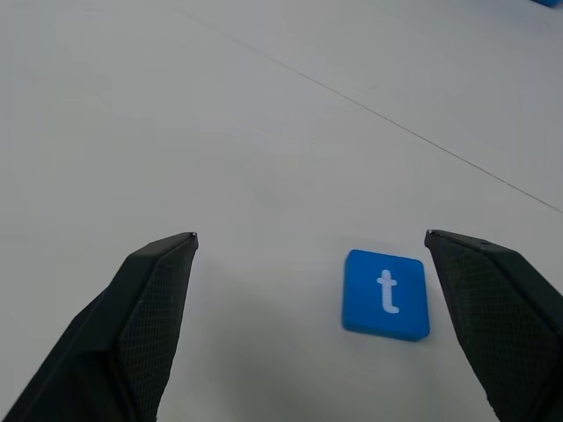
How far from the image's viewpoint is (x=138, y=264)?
2.84 inches

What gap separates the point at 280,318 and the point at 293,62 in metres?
0.180

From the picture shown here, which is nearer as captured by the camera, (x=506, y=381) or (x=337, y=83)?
(x=506, y=381)

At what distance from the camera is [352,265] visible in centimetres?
13.9

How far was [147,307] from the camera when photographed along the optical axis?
2.60 inches

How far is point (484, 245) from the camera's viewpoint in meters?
0.080

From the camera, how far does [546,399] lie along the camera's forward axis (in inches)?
2.40

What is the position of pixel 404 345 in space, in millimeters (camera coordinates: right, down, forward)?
(46, 48, 124)

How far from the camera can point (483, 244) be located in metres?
0.081

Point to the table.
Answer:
(263, 132)

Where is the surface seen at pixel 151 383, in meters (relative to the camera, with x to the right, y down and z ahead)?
(-0.025, 0.034, 0.068)

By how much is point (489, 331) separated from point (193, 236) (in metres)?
0.076

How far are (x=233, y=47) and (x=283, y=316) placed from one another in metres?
0.196

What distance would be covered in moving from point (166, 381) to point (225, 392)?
0.081 feet

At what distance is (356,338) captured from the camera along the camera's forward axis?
0.411ft

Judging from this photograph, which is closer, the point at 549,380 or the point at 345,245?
the point at 549,380

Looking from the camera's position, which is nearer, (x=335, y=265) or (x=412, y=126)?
(x=335, y=265)

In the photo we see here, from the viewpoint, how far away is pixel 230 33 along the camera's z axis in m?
0.253
